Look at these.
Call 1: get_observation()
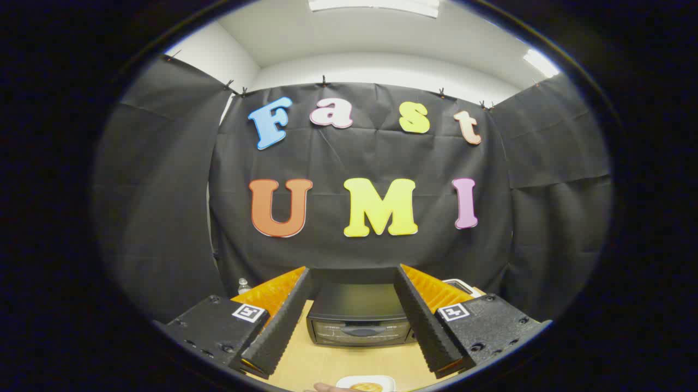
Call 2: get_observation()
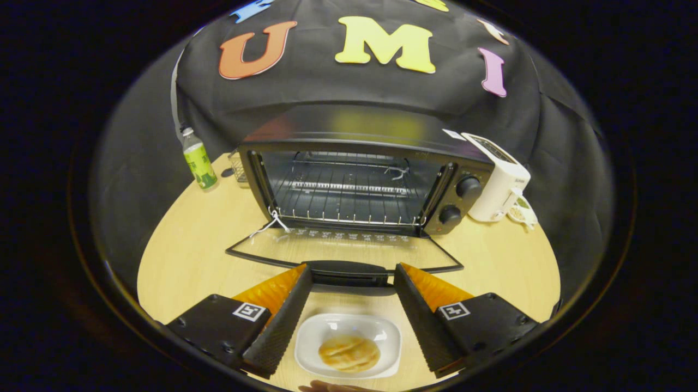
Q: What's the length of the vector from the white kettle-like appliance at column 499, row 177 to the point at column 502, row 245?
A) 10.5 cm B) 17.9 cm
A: B) 17.9 cm
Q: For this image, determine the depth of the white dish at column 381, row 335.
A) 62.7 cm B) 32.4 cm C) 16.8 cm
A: C) 16.8 cm
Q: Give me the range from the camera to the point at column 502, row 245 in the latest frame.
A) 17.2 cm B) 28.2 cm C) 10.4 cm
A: B) 28.2 cm
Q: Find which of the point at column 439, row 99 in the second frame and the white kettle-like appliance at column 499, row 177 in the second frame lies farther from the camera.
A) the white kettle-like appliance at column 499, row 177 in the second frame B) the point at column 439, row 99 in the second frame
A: B) the point at column 439, row 99 in the second frame
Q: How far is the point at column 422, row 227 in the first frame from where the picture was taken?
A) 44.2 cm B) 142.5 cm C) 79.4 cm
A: C) 79.4 cm
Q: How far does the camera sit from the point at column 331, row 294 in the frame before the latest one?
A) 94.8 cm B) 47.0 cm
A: B) 47.0 cm
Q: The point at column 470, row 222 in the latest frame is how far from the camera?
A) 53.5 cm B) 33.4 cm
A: B) 33.4 cm
